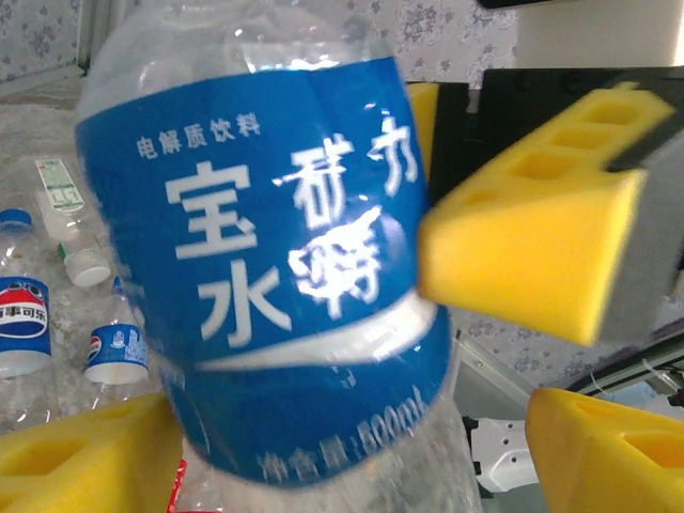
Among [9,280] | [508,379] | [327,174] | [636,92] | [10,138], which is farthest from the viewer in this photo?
[508,379]

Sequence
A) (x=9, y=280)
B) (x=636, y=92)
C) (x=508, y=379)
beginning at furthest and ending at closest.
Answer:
(x=508, y=379), (x=9, y=280), (x=636, y=92)

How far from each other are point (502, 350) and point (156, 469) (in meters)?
0.786

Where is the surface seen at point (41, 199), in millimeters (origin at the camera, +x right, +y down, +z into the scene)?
(-339, -64, 459)

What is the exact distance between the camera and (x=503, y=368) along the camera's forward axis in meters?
0.790

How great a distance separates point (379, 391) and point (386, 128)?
0.043 metres

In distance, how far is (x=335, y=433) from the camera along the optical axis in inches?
2.92

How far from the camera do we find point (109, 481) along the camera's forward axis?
6.8 centimetres

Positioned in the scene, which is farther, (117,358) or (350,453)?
(117,358)

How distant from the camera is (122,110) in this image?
0.065 m

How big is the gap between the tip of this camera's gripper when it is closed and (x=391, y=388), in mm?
27

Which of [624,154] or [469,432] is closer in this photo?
[624,154]

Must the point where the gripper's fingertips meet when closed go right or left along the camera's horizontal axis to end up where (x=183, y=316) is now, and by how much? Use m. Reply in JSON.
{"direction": "left", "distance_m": 0.029}

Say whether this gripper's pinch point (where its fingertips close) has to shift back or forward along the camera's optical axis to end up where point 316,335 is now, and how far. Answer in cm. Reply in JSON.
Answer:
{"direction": "back", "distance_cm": 2.9}

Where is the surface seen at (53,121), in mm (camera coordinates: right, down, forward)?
(-415, -192, 587)

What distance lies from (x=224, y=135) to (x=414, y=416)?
0.058 metres

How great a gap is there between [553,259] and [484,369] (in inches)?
29.71

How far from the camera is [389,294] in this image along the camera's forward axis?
69 mm

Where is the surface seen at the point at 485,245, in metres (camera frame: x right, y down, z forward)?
(0.024, -0.002, 0.073)

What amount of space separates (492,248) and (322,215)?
1.25 inches

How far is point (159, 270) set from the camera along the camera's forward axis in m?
0.070

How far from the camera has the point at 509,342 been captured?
30.30 inches

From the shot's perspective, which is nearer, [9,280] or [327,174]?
[327,174]

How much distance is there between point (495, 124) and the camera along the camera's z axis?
14.3 centimetres

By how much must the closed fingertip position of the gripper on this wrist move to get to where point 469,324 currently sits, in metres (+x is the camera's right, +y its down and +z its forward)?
(0.226, 0.090, 0.685)

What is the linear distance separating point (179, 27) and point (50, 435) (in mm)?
72

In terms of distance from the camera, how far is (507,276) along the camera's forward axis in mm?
74
